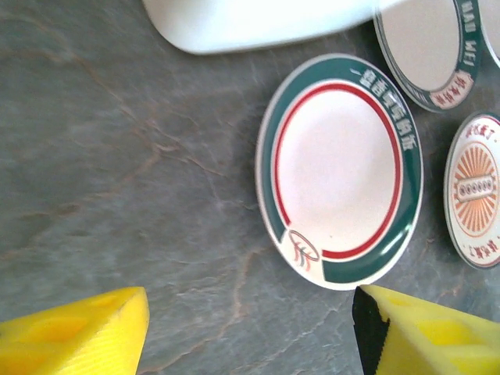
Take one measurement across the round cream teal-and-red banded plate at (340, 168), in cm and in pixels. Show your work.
True size ~ 18.0 cm
Edges: (339, 54), (339, 290)
Apparent size = 290 - 54 = 236 px
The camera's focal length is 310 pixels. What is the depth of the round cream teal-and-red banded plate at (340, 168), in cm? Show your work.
Depth = focal length * true size / apparent size = 310 * 18.0 / 236 = 23.6 cm
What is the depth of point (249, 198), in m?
0.214
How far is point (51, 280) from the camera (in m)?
0.156
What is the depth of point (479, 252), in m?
0.352
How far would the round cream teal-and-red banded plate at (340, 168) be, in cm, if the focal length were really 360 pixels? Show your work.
Depth = focal length * true size / apparent size = 360 * 18.0 / 236 = 27.5 cm
